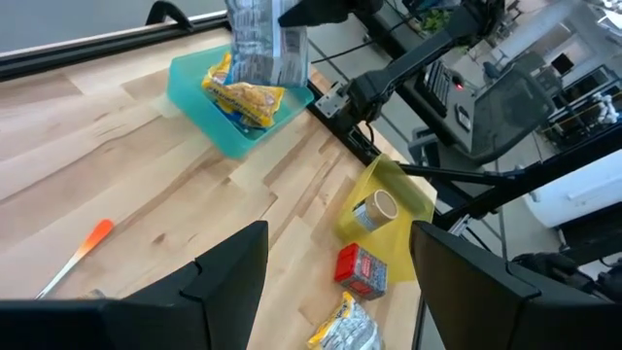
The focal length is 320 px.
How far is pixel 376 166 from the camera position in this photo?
2.496 ft

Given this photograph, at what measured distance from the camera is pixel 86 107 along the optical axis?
44.0 cm

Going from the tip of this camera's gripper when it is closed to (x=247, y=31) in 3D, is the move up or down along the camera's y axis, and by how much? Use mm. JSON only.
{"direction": "up", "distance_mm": 197}

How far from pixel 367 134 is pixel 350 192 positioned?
22.4cm

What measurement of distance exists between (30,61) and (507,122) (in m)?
2.15

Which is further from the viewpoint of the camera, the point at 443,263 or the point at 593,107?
the point at 593,107

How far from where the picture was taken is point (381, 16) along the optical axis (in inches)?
41.98

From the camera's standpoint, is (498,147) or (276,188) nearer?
(276,188)

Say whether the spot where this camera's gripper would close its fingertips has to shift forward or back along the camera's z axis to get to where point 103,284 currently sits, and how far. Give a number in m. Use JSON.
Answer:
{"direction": "forward", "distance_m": 0.237}

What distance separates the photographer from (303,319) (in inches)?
18.54

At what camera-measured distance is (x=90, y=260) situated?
350mm

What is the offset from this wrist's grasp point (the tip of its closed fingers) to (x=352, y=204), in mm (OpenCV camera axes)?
(62, 30, 480)

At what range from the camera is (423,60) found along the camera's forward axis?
66.7cm

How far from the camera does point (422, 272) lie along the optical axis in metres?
0.10

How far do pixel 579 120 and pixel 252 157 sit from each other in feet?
17.46

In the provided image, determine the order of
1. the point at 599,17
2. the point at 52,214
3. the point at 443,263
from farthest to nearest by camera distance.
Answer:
the point at 599,17 > the point at 52,214 > the point at 443,263

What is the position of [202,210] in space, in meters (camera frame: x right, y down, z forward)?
(-0.164, 0.048, 0.465)

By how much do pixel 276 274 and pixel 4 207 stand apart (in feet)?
1.09

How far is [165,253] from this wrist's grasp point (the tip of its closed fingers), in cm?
36.4

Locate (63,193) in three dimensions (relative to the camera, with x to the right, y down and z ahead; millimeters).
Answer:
(-296, 19, 368)

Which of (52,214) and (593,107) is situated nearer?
(52,214)

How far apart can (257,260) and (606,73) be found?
18.165 feet

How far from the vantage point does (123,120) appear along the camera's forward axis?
0.46m

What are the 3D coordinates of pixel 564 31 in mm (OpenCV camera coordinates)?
(3209, -1878, 3994)

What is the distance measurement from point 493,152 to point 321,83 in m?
1.54

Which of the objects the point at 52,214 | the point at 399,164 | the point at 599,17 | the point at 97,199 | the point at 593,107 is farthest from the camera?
the point at 593,107

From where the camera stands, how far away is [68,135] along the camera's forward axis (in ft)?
1.33
